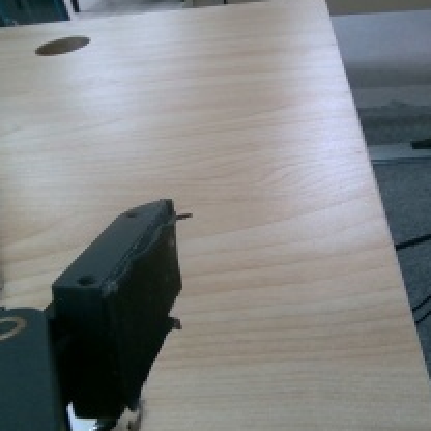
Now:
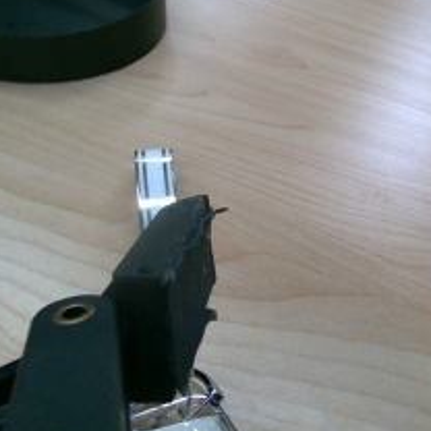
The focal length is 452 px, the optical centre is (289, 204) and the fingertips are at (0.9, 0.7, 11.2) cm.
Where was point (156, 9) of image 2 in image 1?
out of view
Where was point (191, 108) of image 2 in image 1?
[6, 142]
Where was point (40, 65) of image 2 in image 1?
out of view
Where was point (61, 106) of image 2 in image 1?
out of view
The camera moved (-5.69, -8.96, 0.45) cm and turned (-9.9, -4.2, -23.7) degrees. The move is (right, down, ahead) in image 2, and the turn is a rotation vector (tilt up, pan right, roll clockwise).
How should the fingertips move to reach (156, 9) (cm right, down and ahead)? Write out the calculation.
In image 1: out of view, so can't triangulate
Depth by eye ≈ 28.2 cm
Right of the camera = (x - centre x) · depth / focal length = (156 - 289) · 28.2 / 452 = -8.3 cm
Down from the camera = (y - centre y) · depth / focal length = (9 - 204) · 28.2 / 452 = -12.2 cm
Offset = (right, down, depth) - fingertips = (-8.3, -12.2, 28.2) - (0.9, 0.7, 11.2) = (-9.2, -12.9, 17.0) cm
Between the fingers? no
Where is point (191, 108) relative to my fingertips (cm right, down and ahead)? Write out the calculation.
In image 1: (6, 142)
Lens distortion: small
Without the rotation = (6, 142) rotated by (9.9, 4.2, 23.7) degrees = (99, -40)
Shift in y = -40 - 108 = -148 px
Pixels from centre = -40 - 204 = -244 px
Depth = (focal length · move down - pixels from centre · move ahead) / shift = (452 · (-8.96) - (-244) · 0.45) / (-148) = (-4049.92 - (-109.8)) / (-148) = -3940.12 / (-148) = 26.6 cm
Right of the camera = (x - centre x) · depth / focal length = (191 - 289) · 26.6 / 452 = -5.8 cm
Down from the camera = (y - centre y) · depth / focal length = (108 - 204) · 26.6 / 452 = -5.6 cm
Offset = (right, down, depth) - fingertips = (-5.8, -5.6, 26.6) - (0.9, 0.7, 11.2) = (-6.7, -6.3, 15.4) cm
Between the fingers? no
